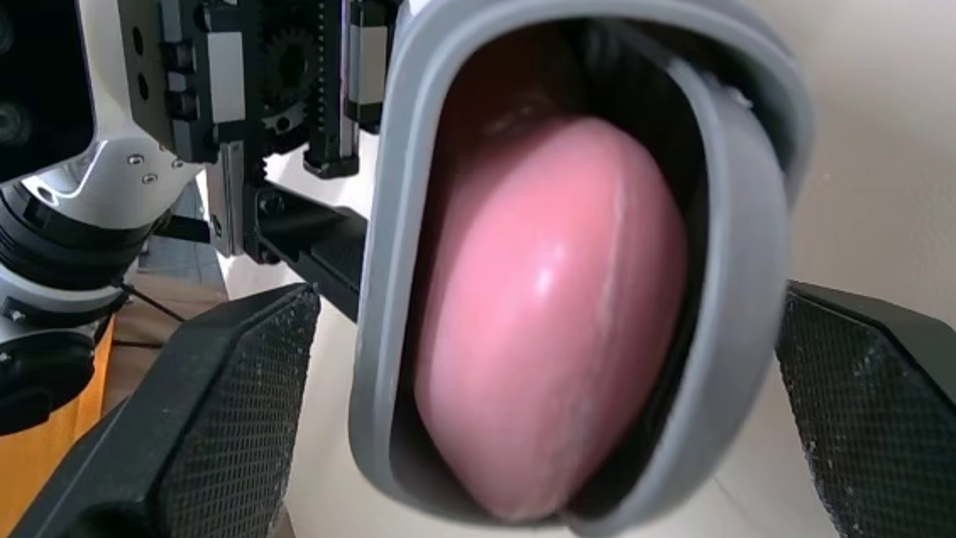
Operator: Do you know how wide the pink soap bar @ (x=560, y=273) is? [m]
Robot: Around 0.026 m, I'd say.
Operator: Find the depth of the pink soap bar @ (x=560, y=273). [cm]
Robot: 5.7 cm or so.
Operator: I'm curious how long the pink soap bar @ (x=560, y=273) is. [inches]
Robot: close to 1.6 in
